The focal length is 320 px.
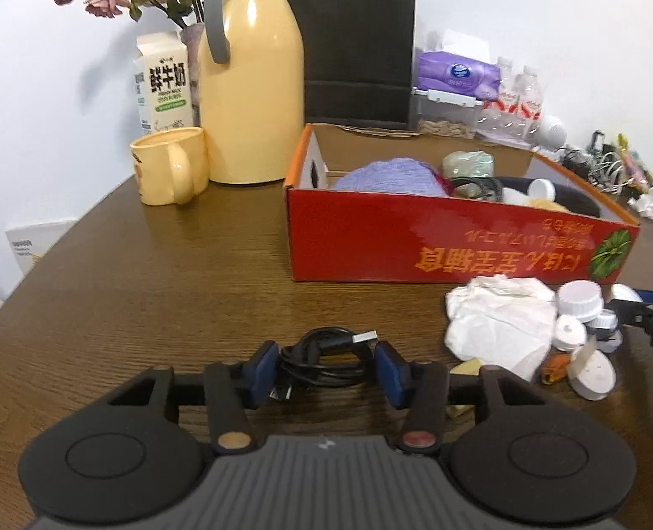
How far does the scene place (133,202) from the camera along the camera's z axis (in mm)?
359

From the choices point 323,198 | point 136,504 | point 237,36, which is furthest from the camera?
point 237,36

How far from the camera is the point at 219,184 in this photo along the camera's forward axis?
0.40m

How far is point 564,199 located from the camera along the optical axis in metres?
0.24

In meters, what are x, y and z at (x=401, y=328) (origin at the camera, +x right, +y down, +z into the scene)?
(0.047, 0.040, 0.193)

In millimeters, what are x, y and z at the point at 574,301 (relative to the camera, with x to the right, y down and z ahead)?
(187, 26, 183)

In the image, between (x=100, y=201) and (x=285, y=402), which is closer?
(x=285, y=402)

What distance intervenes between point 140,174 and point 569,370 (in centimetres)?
44.6

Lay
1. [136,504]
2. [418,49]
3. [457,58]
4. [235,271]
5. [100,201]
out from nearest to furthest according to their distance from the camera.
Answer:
[136,504] < [235,271] < [100,201] < [457,58] < [418,49]

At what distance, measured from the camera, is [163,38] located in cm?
34.9

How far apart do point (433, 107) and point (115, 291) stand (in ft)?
1.64

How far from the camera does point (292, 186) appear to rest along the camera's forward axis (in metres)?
0.19

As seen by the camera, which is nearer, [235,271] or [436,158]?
[235,271]

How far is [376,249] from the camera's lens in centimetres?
20.7

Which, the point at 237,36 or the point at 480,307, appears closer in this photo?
the point at 480,307

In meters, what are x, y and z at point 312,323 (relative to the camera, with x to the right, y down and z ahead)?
(-0.009, 0.037, 0.195)

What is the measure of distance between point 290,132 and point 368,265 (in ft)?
0.80

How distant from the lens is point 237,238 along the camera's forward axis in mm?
279

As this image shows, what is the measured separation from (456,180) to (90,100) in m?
0.77

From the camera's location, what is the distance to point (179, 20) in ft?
1.17

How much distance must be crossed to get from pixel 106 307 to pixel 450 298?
254 millimetres

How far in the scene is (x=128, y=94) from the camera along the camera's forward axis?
51.3 centimetres

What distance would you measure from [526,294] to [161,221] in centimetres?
35.3
